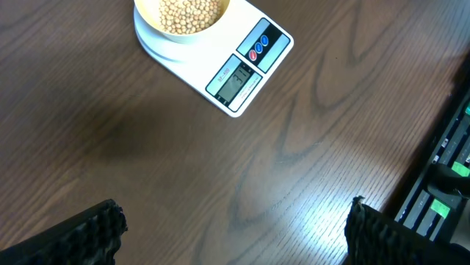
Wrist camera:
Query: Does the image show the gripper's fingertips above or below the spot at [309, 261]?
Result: above
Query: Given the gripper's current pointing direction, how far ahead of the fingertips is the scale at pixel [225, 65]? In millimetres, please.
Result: approximately 279 millimetres
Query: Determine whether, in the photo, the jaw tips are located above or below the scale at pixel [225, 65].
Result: below
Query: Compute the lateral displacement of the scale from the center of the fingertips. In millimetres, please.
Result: left: 17 millimetres
